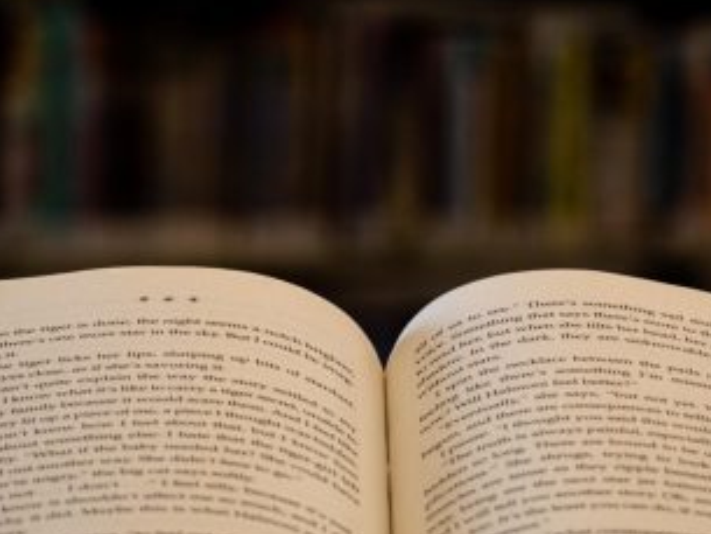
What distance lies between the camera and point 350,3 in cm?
163

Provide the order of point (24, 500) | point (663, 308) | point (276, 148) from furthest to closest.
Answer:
point (276, 148) > point (663, 308) > point (24, 500)

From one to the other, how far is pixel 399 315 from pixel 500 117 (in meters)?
0.24

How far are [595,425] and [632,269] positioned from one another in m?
1.34

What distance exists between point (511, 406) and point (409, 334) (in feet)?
0.27

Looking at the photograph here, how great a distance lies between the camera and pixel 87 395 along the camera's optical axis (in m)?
0.53

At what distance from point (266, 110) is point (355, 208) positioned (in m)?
0.14

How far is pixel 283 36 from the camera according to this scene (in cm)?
157

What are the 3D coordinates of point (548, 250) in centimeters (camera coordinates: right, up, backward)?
(22, 2, -172)

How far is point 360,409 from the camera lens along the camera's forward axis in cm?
57

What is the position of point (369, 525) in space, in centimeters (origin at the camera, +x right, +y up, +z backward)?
(0, -9, -53)

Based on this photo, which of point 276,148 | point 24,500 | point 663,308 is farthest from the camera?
point 276,148

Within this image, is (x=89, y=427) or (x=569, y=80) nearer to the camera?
(x=89, y=427)

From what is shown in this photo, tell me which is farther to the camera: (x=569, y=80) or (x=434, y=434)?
(x=569, y=80)

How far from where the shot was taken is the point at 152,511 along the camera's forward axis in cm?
49

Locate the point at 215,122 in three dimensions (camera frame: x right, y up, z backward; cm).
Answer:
(-14, 14, -153)

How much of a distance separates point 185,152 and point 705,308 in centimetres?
97

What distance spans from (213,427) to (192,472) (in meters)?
0.02

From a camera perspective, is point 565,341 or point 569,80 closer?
point 565,341

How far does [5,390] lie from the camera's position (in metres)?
0.54

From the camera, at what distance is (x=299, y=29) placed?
5.17 feet

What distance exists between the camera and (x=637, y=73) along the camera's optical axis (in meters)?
1.76

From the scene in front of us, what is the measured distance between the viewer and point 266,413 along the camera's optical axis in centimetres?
54
